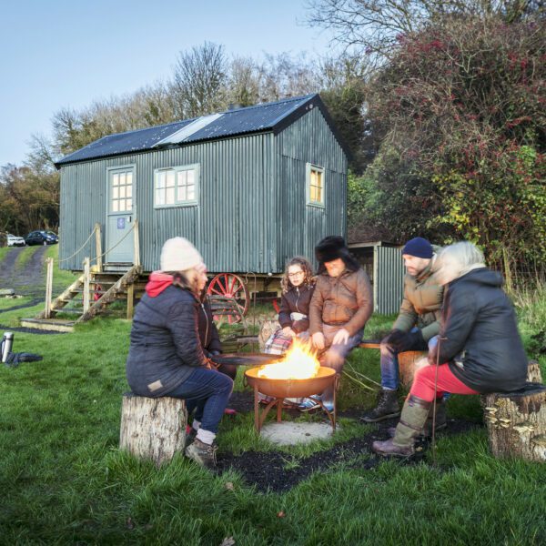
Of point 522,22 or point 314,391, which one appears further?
point 522,22

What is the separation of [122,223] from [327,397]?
1044 cm

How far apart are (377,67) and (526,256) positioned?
6.61m

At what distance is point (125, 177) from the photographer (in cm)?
1446

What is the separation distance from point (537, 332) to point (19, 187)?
4479cm

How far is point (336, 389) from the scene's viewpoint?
5.00 meters

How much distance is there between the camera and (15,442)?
4457 millimetres

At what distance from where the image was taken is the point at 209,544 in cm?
277

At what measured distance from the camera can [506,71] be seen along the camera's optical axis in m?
12.5

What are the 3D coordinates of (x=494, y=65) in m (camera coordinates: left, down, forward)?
(-5.09, -4.75, 12.46)

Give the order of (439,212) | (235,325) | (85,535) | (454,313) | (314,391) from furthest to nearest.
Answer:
(439,212)
(235,325)
(314,391)
(454,313)
(85,535)

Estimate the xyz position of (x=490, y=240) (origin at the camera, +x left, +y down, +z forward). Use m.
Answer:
(-5.06, -0.75, 12.61)

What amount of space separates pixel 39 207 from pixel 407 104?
3778cm

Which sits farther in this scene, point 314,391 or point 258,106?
point 258,106

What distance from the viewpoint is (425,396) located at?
3912 mm

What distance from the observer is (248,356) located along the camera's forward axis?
5.05 metres

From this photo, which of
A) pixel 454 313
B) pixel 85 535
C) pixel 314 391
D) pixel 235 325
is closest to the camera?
pixel 85 535

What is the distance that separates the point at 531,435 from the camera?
12.1ft

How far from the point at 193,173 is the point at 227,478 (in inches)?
412

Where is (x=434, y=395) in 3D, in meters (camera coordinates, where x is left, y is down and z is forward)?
(-1.16, 0.88, 3.91)

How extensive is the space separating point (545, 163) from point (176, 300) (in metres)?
10.8

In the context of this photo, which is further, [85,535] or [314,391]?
[314,391]

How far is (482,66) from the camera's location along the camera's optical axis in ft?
41.2
